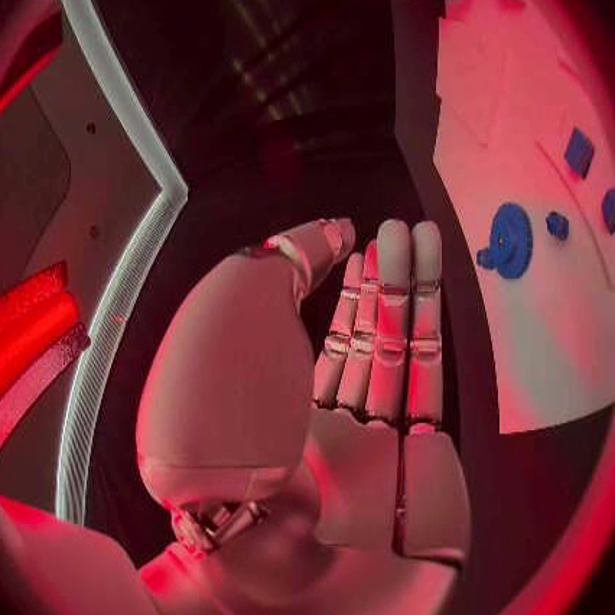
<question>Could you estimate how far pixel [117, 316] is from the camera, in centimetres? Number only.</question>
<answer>105.3</answer>
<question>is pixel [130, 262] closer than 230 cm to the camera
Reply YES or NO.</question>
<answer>YES</answer>
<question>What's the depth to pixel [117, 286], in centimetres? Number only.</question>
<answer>105.4</answer>
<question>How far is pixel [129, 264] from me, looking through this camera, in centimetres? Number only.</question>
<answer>111.8</answer>
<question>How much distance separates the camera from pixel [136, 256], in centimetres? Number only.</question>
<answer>115.9</answer>
